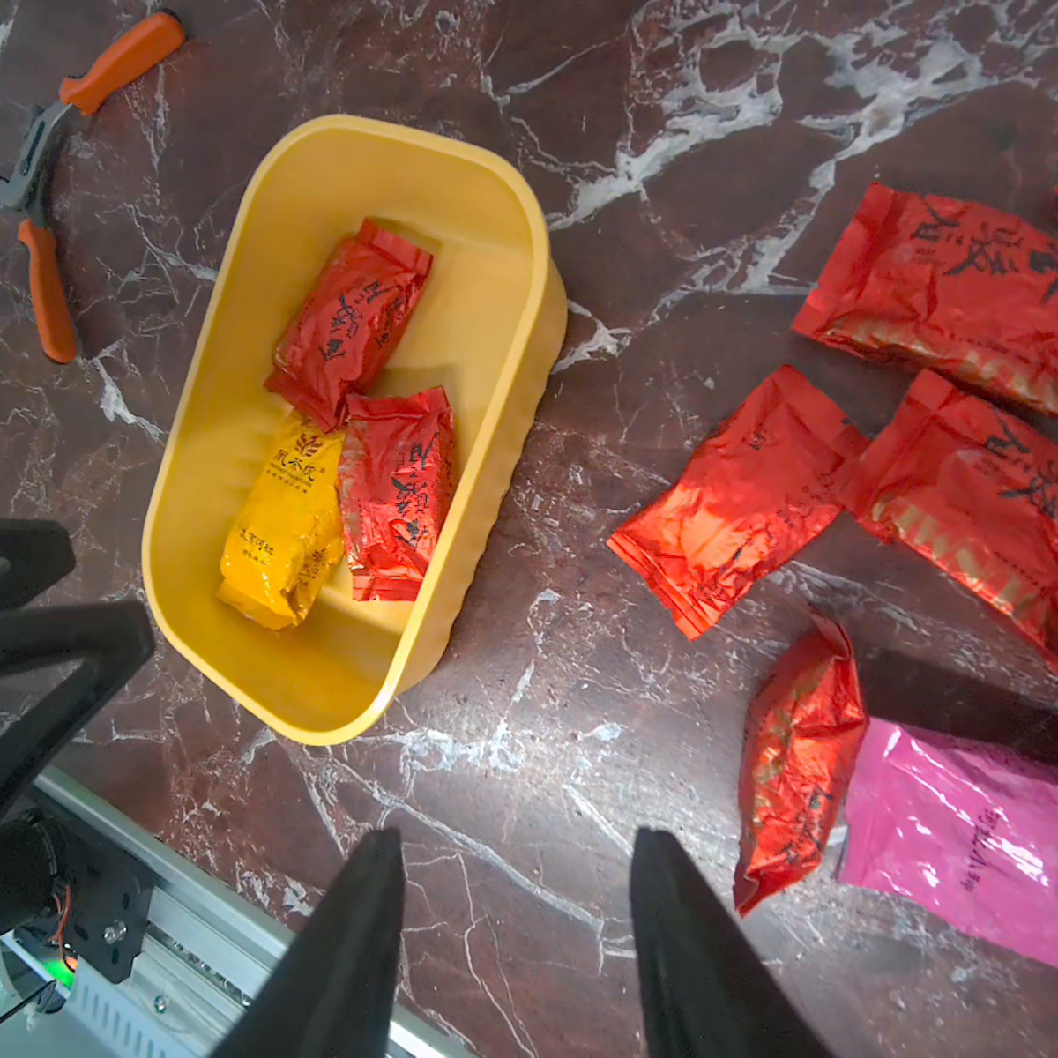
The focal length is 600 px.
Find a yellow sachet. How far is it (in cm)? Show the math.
Pixel: (284, 545)
Edges: (251, 618), (338, 430)
Apparent size = √((338 - 251)² + (618 - 430)²) = 207 px
True size ≈ 10.0 cm
Distance = focal length × true size / apparent size = 600 × 10.0 / 207 = 29.0 cm
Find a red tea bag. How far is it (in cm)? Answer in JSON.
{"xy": [754, 497], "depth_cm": 23.0}
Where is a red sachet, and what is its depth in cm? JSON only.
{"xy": [965, 487], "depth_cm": 20.1}
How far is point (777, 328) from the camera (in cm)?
25.1
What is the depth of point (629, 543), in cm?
26.2
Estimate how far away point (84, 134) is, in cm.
43.3
